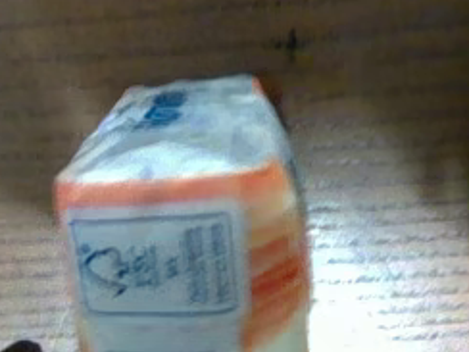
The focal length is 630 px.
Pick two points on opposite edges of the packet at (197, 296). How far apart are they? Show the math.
Physical span ~ 2.8 cm
Edge pixels: (77, 312), (310, 282)
Span in pixels = sqrt((310 - 77)**2 + (312 - 282)**2) = 235 px
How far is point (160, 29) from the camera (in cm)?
10.7
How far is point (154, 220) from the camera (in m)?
0.068
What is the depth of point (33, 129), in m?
0.112
